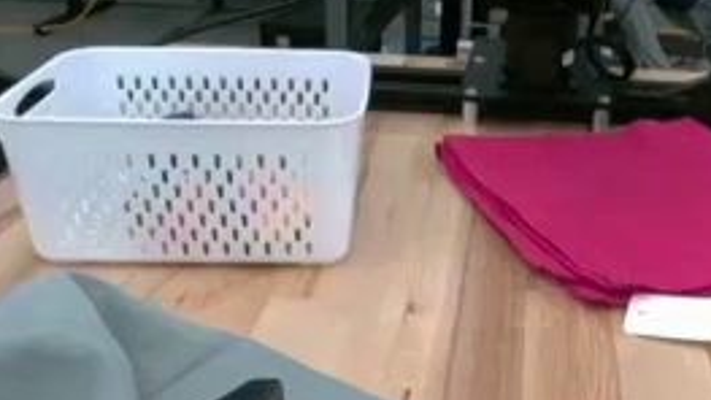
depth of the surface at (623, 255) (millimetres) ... 477
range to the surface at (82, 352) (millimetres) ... 332
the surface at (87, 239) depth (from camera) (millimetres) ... 486
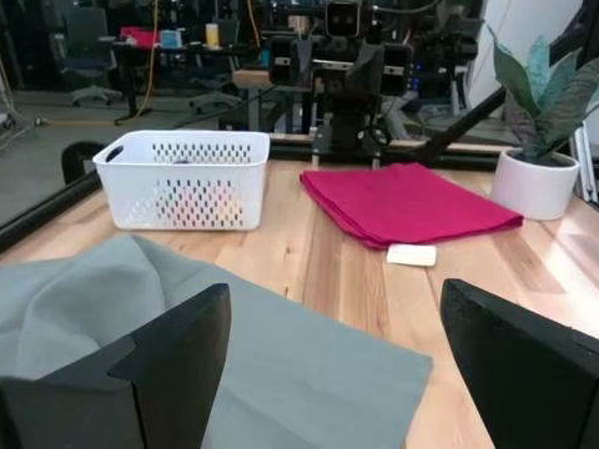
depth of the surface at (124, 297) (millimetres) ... 313
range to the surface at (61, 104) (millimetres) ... 4933
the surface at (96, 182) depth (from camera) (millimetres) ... 592
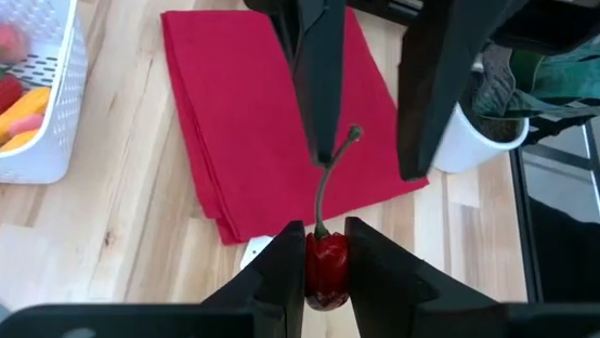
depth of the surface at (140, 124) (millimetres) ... 308
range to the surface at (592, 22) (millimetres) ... 141
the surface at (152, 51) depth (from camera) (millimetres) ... 335
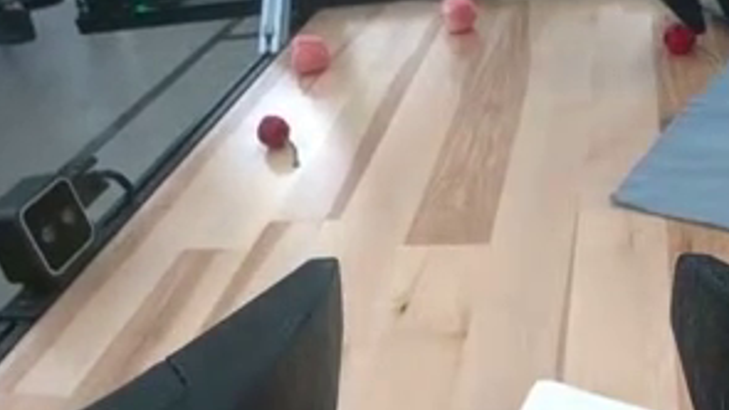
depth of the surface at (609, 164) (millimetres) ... 446
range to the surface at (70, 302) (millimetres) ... 448
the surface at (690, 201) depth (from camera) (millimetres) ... 397
